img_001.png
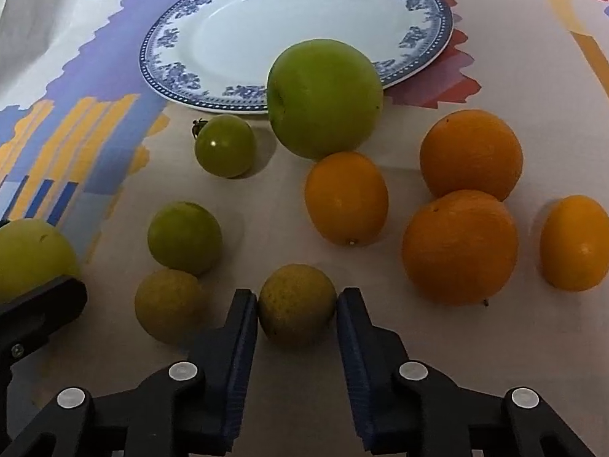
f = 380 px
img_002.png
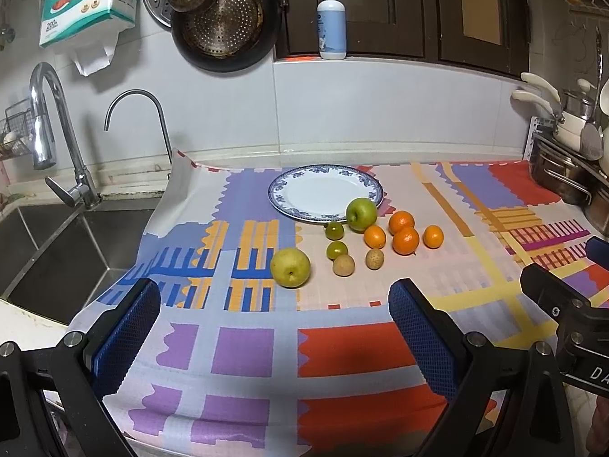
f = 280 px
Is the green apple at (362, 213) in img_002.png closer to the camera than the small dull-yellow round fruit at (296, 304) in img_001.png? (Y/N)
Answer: N
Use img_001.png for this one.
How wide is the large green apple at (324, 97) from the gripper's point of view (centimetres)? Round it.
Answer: around 5 cm
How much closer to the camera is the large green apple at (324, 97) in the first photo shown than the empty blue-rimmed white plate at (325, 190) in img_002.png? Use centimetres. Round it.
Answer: 41 cm
